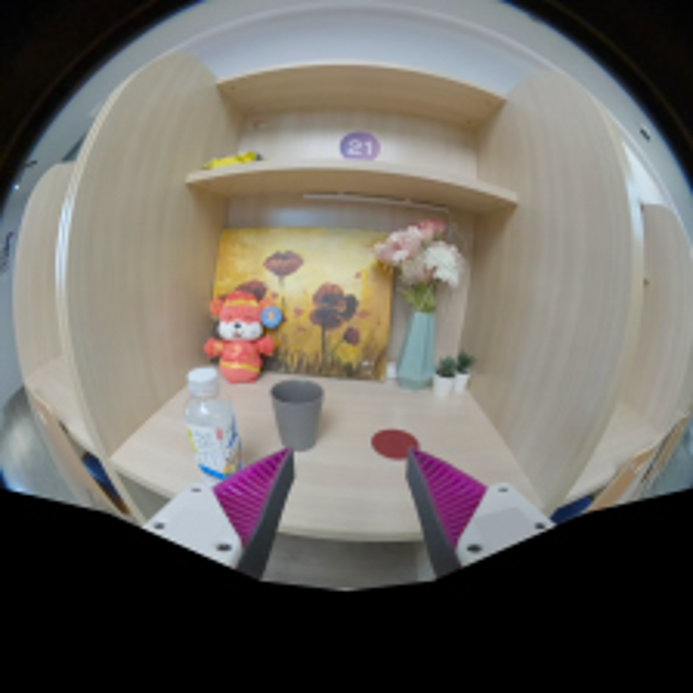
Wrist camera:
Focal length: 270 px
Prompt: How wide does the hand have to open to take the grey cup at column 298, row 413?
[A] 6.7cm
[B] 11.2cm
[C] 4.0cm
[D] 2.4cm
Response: [A] 6.7cm

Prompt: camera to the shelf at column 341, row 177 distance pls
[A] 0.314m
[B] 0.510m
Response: [B] 0.510m

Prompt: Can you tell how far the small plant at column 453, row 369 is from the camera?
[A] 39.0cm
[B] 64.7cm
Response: [B] 64.7cm

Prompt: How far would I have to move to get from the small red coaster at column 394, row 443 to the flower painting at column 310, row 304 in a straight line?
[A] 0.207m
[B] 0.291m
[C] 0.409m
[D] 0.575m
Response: [C] 0.409m

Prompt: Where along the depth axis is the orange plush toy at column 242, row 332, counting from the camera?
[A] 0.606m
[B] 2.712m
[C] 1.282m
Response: [A] 0.606m

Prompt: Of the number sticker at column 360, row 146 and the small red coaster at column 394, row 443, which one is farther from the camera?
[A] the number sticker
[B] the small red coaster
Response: [A] the number sticker

